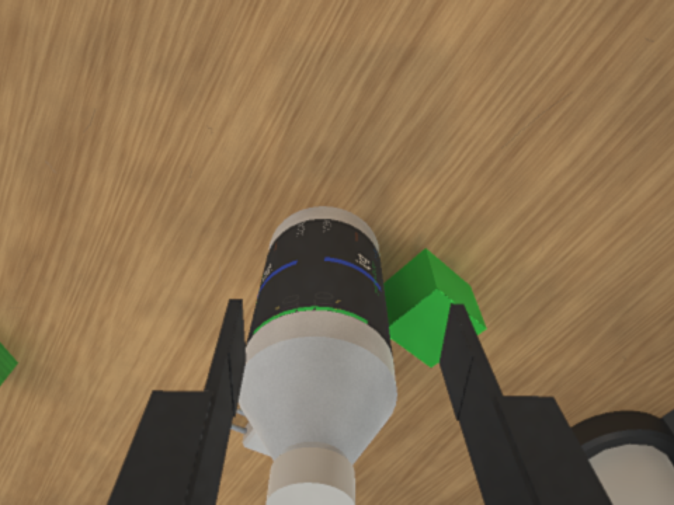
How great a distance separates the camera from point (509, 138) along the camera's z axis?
25.7 centimetres

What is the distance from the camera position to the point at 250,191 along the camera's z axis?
0.899 feet

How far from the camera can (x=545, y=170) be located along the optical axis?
0.27 metres

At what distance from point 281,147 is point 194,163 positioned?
0.161ft

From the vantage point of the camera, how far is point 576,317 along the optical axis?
12.63 inches

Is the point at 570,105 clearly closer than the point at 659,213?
Yes

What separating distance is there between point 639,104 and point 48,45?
29.2 centimetres

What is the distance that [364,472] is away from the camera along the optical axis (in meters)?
0.41

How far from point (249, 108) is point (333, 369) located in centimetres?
14.2

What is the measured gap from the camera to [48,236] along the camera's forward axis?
290 mm

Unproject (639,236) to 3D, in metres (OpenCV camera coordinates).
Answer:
(0.176, -0.009, 0.288)

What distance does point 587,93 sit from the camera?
245 millimetres

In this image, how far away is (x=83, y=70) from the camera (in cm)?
24.0

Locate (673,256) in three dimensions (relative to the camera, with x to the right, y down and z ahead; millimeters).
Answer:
(200, 2, 295)

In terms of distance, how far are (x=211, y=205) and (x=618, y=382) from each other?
306mm
